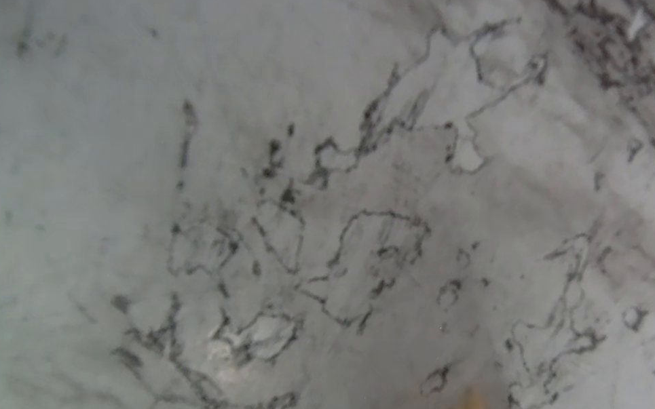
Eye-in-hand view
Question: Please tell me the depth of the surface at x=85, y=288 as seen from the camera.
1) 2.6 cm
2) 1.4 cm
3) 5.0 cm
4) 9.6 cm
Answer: 4

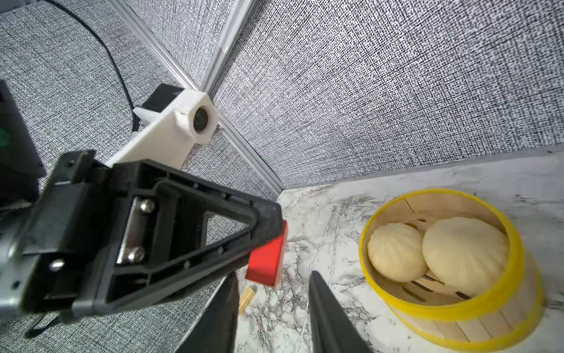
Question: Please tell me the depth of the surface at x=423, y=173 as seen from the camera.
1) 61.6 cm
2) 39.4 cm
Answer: 2

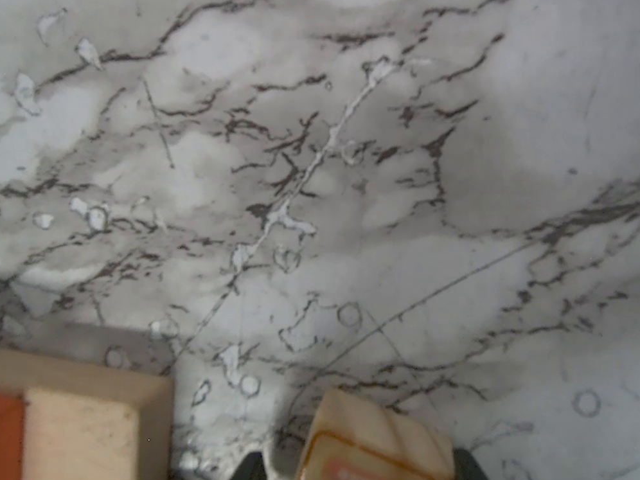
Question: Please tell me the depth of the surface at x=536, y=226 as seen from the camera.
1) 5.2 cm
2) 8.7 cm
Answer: 2

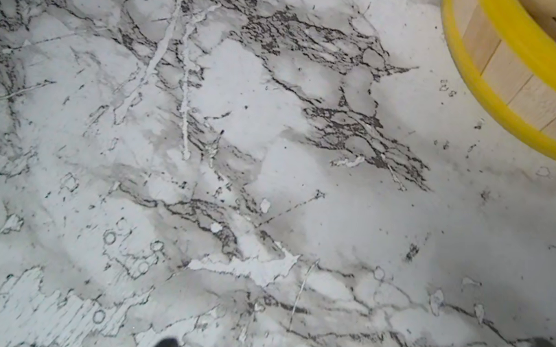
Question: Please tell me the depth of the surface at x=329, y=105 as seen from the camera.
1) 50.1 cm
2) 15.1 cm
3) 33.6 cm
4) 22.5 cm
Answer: 4

